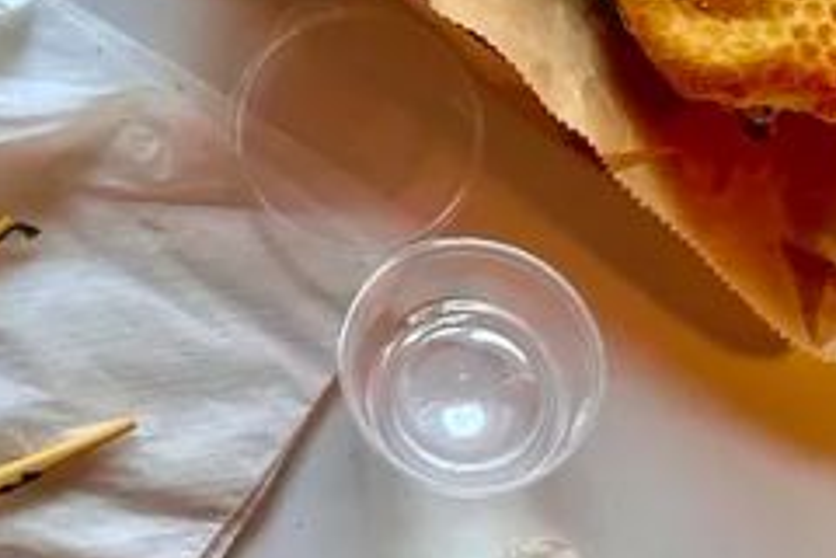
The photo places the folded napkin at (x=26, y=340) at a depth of 80.6 cm.
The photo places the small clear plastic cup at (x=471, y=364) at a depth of 82.6 cm.
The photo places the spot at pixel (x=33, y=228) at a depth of 80.9 cm.
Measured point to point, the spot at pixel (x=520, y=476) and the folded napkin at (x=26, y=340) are 11.8 cm apart.
